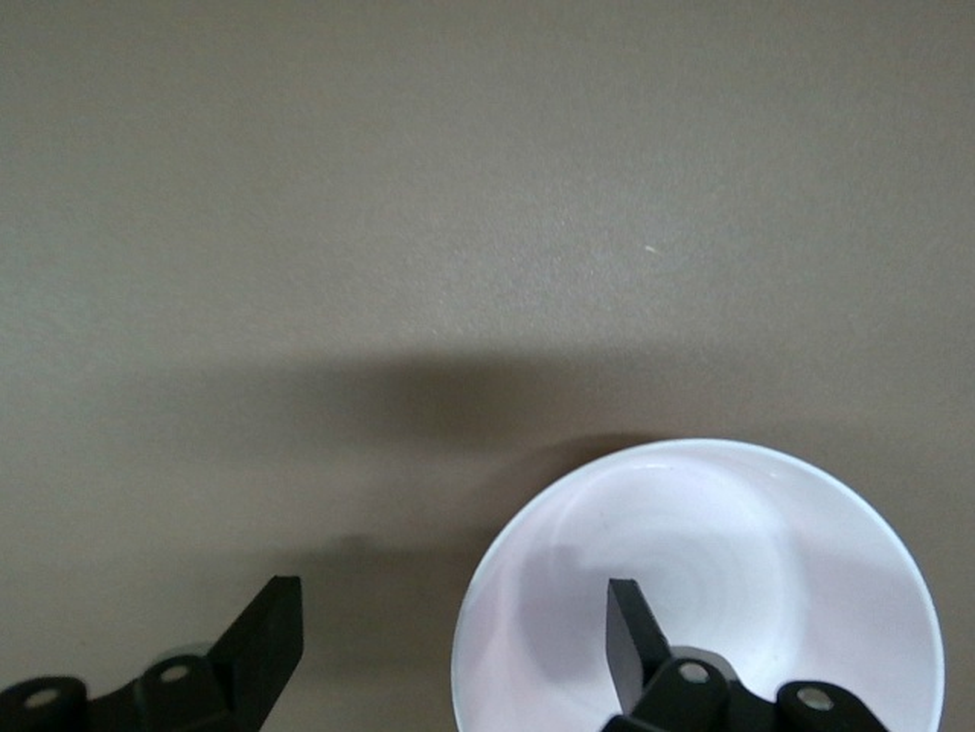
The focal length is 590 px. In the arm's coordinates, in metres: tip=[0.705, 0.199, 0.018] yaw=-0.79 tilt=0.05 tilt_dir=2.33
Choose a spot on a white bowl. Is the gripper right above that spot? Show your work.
White bowl: at (767, 568)
Where the gripper would land: (464, 556)
Offset right in the image ≈ 0.095 m
Offset up in the image ≈ -0.002 m
Image right, in the arm's axes = (cos(yaw), sin(yaw)) = (cos(-0.79), sin(-0.79)) = (0.704, -0.710)
Image up, in the arm's axes = (-sin(yaw), cos(yaw)) = (0.710, 0.704)
Move = offset right × image right + offset up × image up = 0.095 × (0.704, -0.710) + (-0.002) × (0.710, 0.704) = (0.065, -0.069) m
Goal = tip + move = (0.705, 0.199) + (0.065, -0.069) = (0.770, 0.130) m
Distance to move = √(0.065² + (-0.069)²) = 0.095 m
Lined up (within 0.02 m)? 0.095 ≥ 0.02, so no
